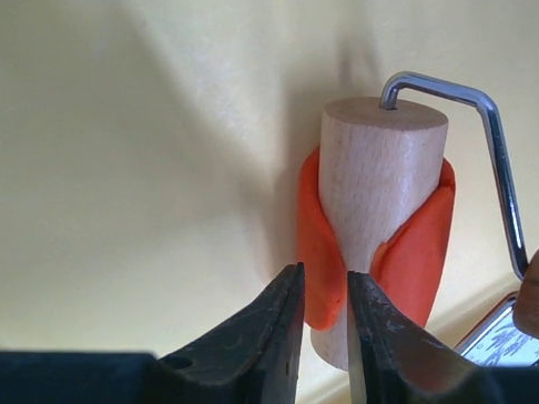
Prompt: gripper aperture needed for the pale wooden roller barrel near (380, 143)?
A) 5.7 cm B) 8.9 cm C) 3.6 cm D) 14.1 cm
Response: C

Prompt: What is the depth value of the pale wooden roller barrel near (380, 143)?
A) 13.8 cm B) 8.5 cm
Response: A

